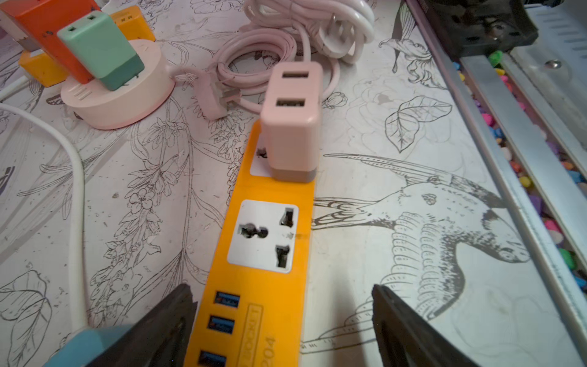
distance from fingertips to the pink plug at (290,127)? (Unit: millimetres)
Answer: I estimate 78 millimetres.
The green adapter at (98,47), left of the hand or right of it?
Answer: Pretty sure it's left.
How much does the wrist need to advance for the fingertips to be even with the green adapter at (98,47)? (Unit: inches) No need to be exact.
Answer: 5 inches ahead.
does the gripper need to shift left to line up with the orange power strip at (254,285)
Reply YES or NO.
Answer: YES
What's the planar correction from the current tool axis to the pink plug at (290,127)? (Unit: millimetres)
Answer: Go 3 millimetres right and 62 millimetres up.
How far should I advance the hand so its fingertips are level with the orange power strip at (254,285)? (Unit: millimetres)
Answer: I'd say 15 millimetres.
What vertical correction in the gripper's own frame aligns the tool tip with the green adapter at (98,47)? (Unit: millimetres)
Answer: Move 103 millimetres up.
